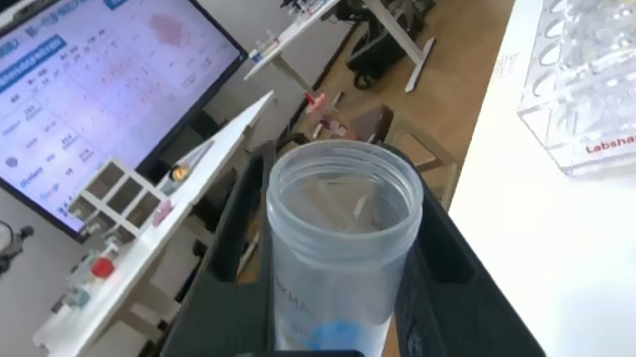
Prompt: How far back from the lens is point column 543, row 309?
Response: Point column 543, row 309 sits 10.1 in from the camera.

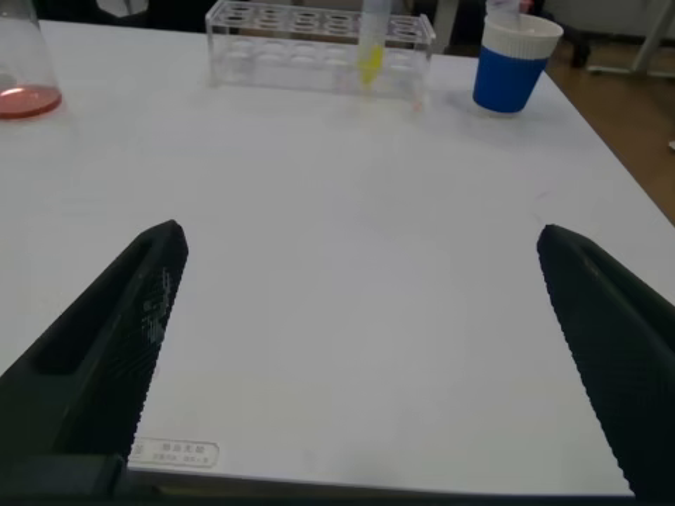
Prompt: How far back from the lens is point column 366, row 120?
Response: Point column 366, row 120 sits 18.9 in from the camera.

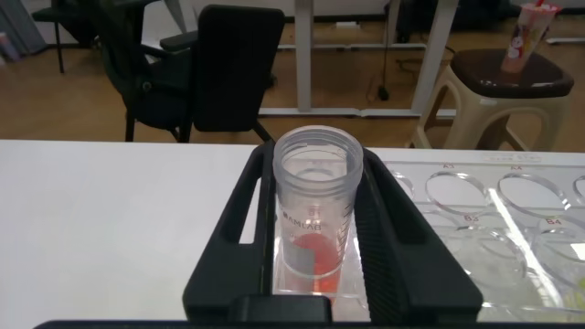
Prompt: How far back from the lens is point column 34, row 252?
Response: Point column 34, row 252 sits 8.6 in from the camera.

